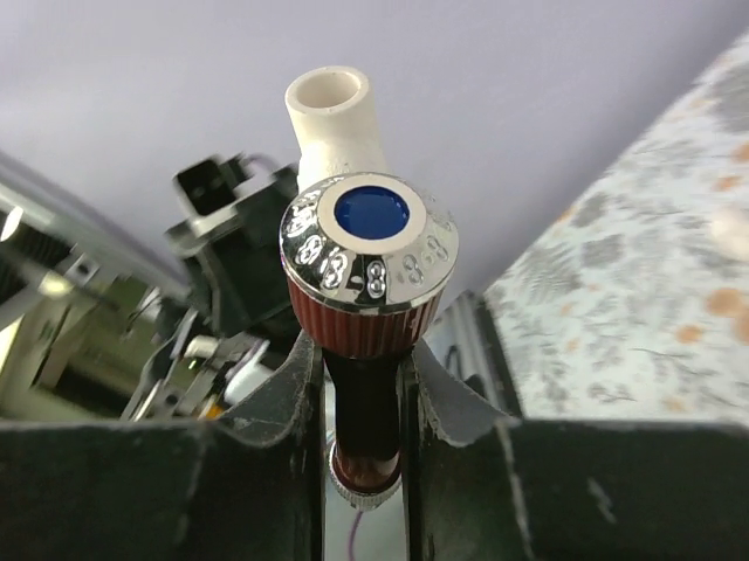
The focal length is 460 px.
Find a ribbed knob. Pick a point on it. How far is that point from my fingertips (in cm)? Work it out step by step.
Where the fingertips would meet: pixel (365, 336), depth ≈ 14.9 cm
Ribbed knob: pixel (368, 242), depth ≈ 9.2 cm
Forward = object depth - fingertip depth = 9.2 - 14.9 = -5.7 cm
Right of the fingertips ≈ 0.1 cm
Down from the fingertips ≈ -2.6 cm
Straight-line distance = √(forward² + right² + down²) = √((-5.7)² + 0.1² + (-2.6)²) = 6.3 cm
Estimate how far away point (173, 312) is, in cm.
81.2
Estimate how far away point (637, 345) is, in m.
0.445
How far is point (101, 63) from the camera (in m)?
0.643
